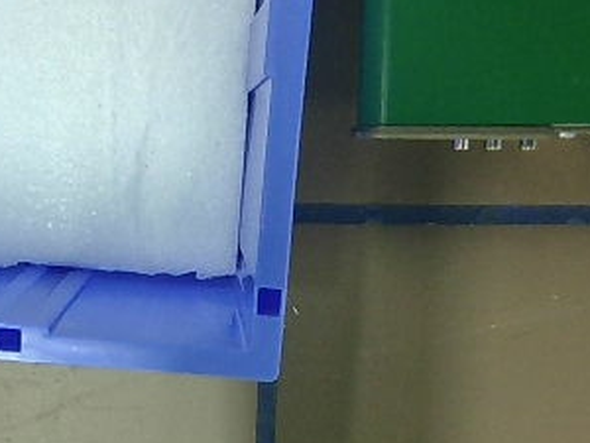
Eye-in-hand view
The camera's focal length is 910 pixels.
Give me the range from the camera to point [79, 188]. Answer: 16.7 in
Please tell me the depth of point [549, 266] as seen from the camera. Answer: 19.2 in
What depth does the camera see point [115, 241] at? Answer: 16.8 in
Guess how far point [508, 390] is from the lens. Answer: 19.4 in
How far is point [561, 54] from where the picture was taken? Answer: 15.8 in
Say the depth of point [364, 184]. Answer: 18.6 in
